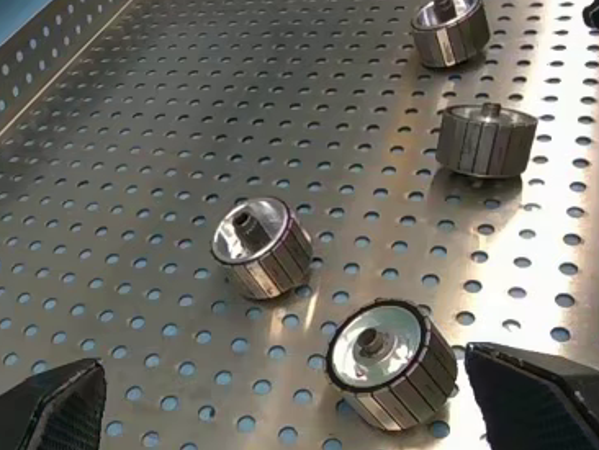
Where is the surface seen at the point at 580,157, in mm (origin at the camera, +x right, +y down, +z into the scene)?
(123, -29, 304)

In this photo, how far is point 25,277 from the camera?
0.307 metres

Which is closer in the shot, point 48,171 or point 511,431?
point 511,431

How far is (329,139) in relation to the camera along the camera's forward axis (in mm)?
345

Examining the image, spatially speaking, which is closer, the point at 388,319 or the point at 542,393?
the point at 542,393

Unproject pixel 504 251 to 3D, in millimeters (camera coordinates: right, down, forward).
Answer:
(82, 11, 270)

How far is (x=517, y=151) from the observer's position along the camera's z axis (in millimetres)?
289

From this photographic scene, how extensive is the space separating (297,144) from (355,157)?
35 millimetres

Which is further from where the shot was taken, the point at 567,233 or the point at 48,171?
the point at 48,171

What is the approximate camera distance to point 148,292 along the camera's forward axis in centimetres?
28.8

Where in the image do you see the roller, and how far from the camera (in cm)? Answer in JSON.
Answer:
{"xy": [391, 362], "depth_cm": 20.7}

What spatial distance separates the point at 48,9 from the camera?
0.458 metres

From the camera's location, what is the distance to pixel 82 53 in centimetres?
47.3

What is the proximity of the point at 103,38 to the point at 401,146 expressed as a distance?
26.5cm

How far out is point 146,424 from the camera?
0.776ft

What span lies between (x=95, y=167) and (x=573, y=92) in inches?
9.96

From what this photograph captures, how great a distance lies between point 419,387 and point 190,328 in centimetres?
10.5

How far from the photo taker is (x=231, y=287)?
0.924 feet
